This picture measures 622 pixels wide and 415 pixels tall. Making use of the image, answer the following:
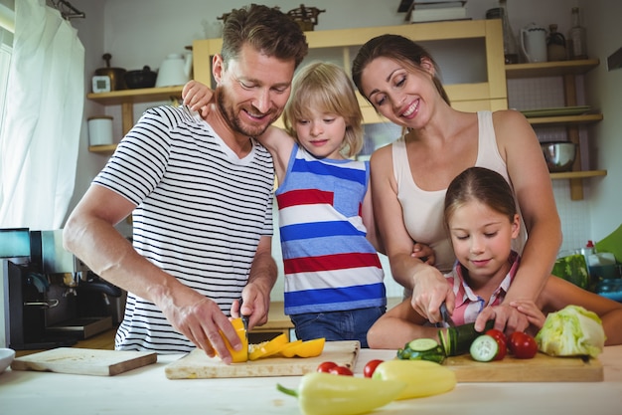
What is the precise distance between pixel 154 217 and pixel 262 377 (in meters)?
0.60

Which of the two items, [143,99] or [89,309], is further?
[143,99]

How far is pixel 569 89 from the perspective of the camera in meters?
3.88

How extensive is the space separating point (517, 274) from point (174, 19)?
321 centimetres

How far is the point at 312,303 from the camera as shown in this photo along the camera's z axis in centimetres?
179

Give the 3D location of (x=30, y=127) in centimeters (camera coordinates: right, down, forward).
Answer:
(-123, -35, 285)

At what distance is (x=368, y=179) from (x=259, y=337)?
162 cm

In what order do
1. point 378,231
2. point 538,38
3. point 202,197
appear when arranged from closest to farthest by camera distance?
point 202,197 → point 378,231 → point 538,38

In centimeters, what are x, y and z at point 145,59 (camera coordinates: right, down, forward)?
(-103, -92, 407)

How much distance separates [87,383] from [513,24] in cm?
350

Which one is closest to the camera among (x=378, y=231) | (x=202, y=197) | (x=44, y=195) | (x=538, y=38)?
(x=202, y=197)

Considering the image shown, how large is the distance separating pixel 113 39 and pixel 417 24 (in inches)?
75.0

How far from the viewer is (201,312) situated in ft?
3.91

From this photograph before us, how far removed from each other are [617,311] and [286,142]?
37.8 inches

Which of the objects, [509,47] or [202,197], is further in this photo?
[509,47]

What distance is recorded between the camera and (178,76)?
377 centimetres

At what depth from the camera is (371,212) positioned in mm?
1933

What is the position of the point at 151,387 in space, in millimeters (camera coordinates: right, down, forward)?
(-278, 314, 1139)

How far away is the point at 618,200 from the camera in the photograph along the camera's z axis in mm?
3445

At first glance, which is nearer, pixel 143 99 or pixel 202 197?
pixel 202 197

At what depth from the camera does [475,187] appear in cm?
157

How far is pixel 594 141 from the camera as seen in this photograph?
3.78 meters

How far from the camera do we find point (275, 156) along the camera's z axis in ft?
6.15
